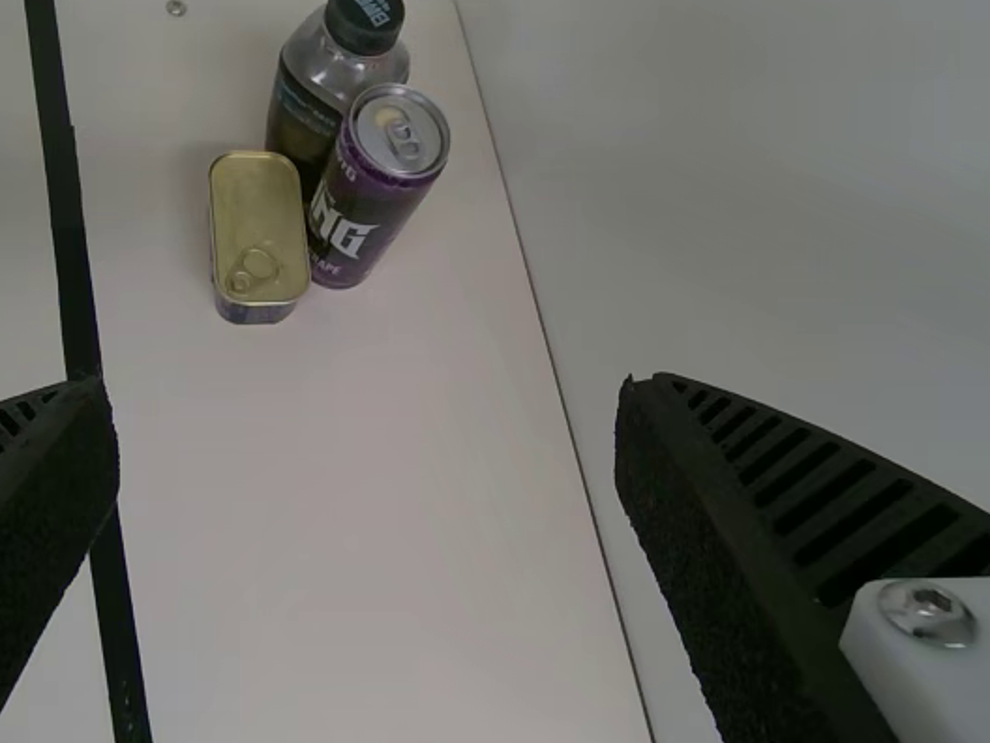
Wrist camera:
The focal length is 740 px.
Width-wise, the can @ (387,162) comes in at 5.1 centimetres.
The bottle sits 38.3 centimetres from the camera.
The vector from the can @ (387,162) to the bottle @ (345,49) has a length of 6.9 centimetres.
